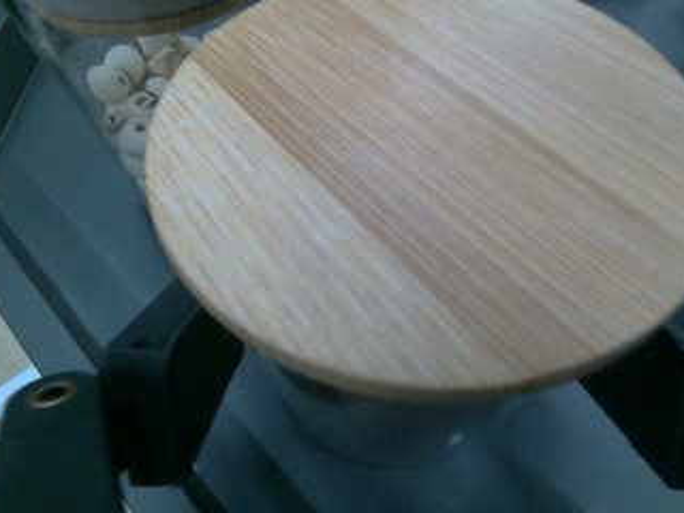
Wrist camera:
Which is nearest the camera out of point (x=407, y=263) and point (x=522, y=452)?
Answer: point (x=407, y=263)
If you stretched a string from point (x=522, y=452) straight to point (x=441, y=323), how long would it be? Use cm. Round it. Just the number.
Answer: 8
So which is further, point (x=5, y=120) or point (x=144, y=287)?
Answer: point (x=5, y=120)
